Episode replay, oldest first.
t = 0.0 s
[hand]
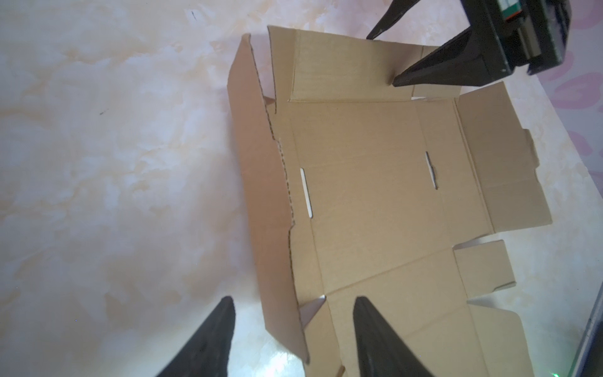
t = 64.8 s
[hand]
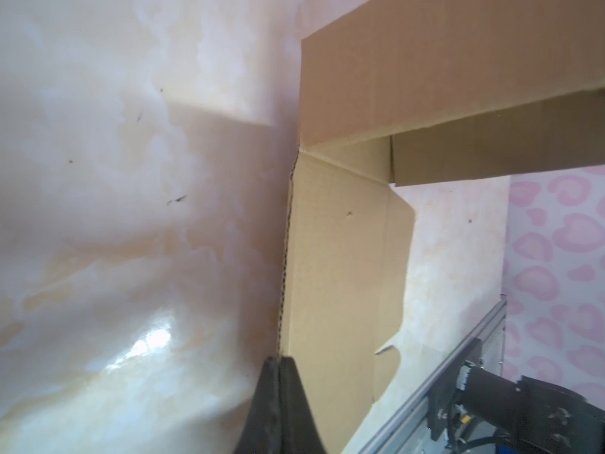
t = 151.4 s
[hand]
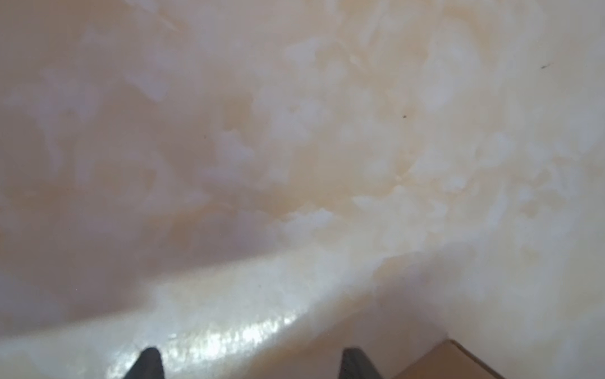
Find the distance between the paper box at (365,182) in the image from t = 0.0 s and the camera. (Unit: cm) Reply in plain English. The depth is 19.4 cm.
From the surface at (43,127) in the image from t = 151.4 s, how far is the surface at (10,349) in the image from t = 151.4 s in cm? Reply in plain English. ~5.8 cm
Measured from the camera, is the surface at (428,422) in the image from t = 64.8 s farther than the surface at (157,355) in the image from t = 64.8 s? Yes.
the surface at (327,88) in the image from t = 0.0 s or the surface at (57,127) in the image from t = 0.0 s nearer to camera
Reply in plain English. Going with the surface at (57,127) in the image from t = 0.0 s.
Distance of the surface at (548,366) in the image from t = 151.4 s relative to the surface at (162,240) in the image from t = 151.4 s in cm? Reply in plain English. Just about 18.1 cm.
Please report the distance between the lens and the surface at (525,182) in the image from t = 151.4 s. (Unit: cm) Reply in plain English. Depth: 16.1 cm.
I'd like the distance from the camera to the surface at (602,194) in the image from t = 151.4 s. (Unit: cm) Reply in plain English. Approximately 18.1 cm.
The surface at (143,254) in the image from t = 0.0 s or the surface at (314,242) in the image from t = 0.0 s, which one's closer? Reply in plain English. I'd say the surface at (143,254) in the image from t = 0.0 s.
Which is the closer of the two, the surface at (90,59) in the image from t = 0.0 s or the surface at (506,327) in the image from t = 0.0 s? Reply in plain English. Should be the surface at (90,59) in the image from t = 0.0 s.
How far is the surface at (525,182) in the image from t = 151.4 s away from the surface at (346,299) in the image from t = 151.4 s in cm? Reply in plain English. Best guess: 8.4 cm.
